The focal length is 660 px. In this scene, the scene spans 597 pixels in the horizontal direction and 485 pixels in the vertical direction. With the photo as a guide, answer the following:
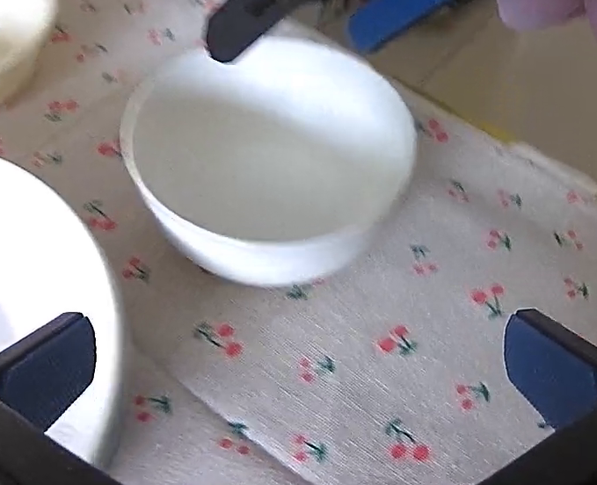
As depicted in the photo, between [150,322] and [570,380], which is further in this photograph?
[150,322]

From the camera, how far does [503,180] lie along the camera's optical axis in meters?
0.299

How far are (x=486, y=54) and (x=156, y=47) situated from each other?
25.55 inches

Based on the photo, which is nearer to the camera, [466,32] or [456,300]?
[456,300]

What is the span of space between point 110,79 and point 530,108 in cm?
64.6

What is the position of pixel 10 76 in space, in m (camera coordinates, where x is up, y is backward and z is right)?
(0.075, -0.280, -0.137)

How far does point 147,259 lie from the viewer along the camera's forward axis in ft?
0.857

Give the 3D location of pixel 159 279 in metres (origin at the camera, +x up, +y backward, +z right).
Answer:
(-0.015, -0.257, -0.055)

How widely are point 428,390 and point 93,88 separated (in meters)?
0.221

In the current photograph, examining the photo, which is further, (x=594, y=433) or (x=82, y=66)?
(x=82, y=66)

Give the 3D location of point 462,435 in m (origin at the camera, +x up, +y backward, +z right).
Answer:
(-0.071, -0.225, 0.059)

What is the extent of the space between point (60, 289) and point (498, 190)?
199mm

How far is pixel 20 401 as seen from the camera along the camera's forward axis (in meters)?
0.102

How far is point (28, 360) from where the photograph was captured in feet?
0.344

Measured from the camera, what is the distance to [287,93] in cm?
27.4

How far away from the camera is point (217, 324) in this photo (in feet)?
0.809

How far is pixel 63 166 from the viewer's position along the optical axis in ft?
0.938

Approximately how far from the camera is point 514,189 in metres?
0.297

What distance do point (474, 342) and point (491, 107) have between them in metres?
0.624

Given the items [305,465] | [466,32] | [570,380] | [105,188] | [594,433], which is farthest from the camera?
[466,32]

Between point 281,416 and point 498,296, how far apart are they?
0.101 meters

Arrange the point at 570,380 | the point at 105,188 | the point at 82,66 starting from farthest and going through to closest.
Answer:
the point at 82,66
the point at 105,188
the point at 570,380

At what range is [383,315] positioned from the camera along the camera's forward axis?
0.254m
